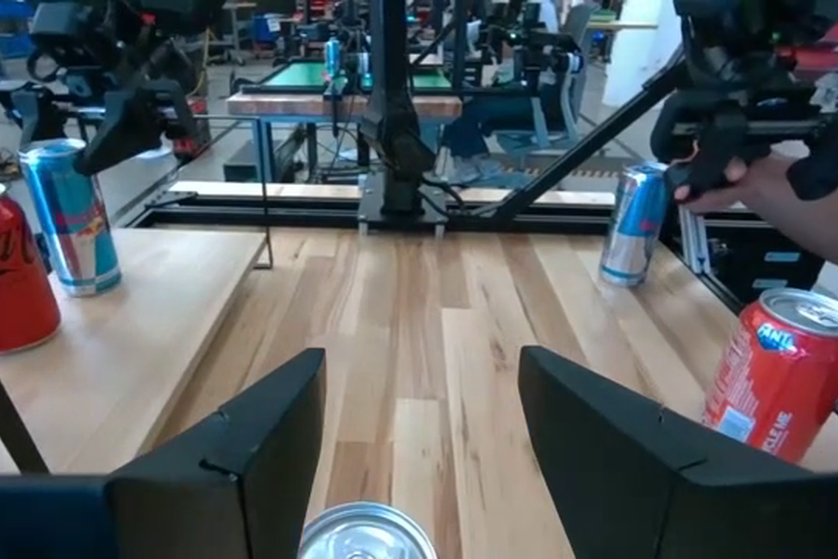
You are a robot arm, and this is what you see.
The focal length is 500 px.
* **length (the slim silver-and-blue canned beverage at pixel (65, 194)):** 14 cm
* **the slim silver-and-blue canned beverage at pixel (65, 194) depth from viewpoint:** 43 cm
